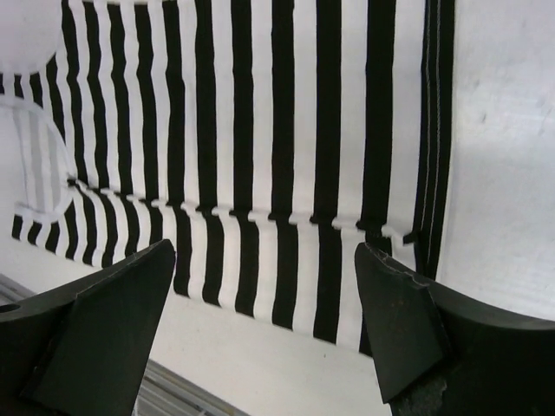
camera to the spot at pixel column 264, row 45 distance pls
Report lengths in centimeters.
27.4
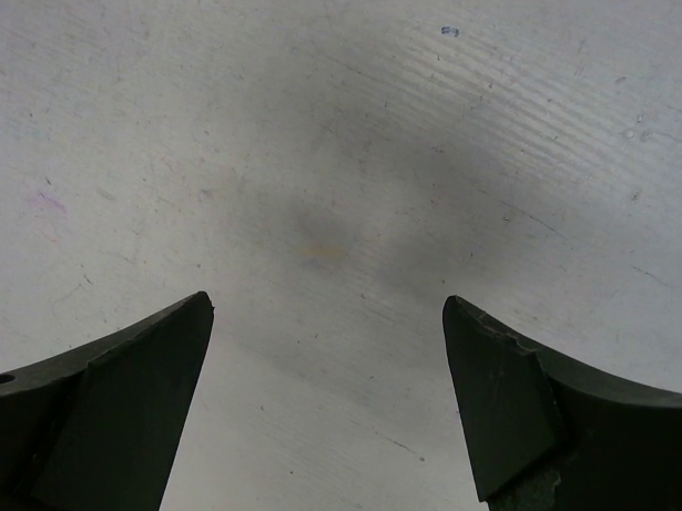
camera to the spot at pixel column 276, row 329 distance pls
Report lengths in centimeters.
22.5
